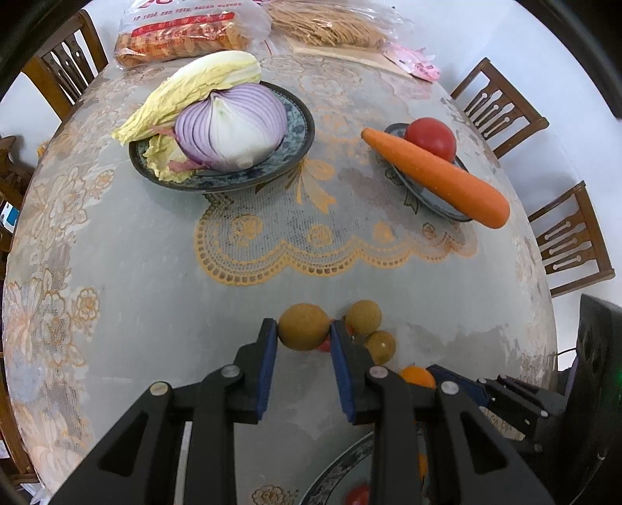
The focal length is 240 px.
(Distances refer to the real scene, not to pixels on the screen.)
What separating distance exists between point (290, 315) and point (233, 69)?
209mm

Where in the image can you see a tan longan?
(303,327)

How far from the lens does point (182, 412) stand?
61mm

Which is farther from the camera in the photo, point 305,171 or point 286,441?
point 305,171

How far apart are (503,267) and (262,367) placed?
32.8cm

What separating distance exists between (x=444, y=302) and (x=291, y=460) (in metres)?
0.187

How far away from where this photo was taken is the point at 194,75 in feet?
0.444

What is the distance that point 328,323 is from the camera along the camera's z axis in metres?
0.116

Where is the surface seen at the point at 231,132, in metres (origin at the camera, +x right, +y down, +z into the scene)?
(-0.049, -0.094, 0.145)

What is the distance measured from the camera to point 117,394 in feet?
0.367

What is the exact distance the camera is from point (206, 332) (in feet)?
0.471

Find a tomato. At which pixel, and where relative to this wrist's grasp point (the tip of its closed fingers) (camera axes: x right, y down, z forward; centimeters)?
(431, 137), offset (14.1, -17.2, 7.0)

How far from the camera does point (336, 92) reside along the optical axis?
268 millimetres

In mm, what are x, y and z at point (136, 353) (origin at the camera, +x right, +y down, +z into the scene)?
(-113, 61, 126)

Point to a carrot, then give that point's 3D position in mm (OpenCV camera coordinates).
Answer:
[435,176], at (124, -82, 182)

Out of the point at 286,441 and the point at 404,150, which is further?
the point at 404,150

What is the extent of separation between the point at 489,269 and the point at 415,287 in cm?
13.6

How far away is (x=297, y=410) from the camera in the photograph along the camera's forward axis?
13.9 cm

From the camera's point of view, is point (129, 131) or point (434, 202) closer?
point (129, 131)

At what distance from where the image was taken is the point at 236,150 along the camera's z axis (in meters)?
0.149
